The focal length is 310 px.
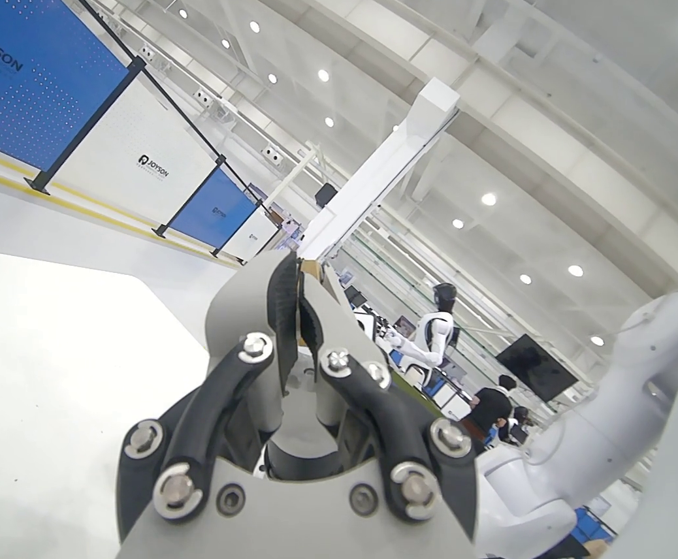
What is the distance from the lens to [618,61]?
4665 millimetres

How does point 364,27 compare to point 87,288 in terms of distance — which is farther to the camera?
point 364,27

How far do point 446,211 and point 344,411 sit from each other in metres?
7.95

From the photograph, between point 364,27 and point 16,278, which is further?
point 364,27

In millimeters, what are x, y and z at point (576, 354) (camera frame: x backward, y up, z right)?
(-7159, -1648, 5241)

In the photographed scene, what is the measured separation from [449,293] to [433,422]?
2560 mm

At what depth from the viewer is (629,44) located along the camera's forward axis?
14.317ft

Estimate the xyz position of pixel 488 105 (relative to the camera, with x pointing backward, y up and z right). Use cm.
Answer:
(-567.1, 308.8, 266.3)

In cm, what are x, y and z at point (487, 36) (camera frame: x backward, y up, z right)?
(-547.8, 425.4, 261.4)

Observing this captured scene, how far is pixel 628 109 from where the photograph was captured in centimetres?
502.8

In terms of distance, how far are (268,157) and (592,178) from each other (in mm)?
6270

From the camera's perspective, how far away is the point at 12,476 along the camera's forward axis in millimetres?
215

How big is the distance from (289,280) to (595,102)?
7.39 m

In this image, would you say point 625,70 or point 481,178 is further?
point 481,178

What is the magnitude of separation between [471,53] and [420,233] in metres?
3.64

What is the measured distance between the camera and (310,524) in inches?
2.51

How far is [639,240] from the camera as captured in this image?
217.66 inches

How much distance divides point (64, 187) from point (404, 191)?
261.87 inches

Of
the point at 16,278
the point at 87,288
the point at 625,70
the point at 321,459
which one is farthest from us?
the point at 625,70

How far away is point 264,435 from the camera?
109 mm

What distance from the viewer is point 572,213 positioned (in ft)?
19.28

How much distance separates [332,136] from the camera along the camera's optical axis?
24.780 ft

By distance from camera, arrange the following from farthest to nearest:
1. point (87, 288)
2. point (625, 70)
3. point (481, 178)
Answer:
point (481, 178), point (625, 70), point (87, 288)
